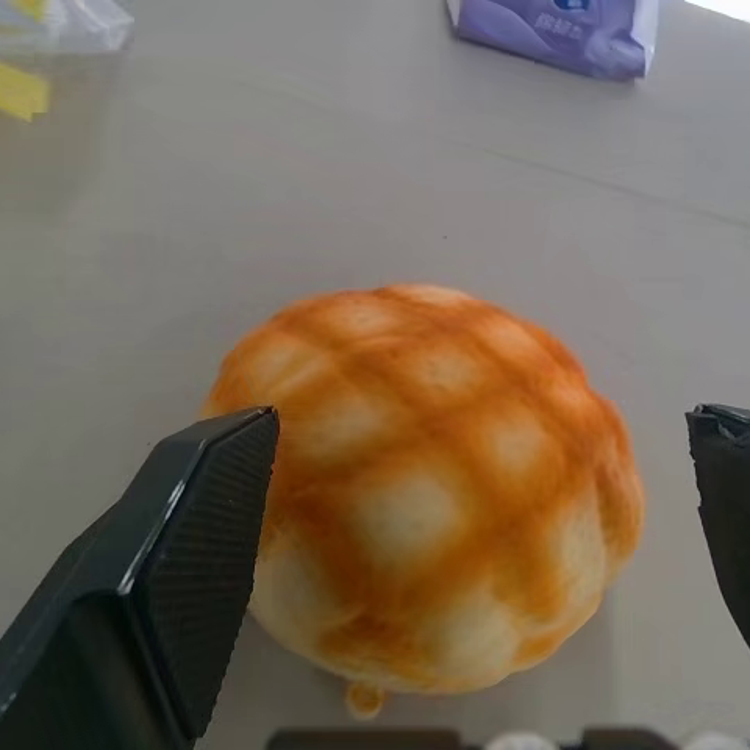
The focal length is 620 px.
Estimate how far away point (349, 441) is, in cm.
10.4
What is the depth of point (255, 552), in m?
0.092
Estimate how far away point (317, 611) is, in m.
0.100
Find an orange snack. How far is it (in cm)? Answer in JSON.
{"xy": [425, 485], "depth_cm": 10.0}
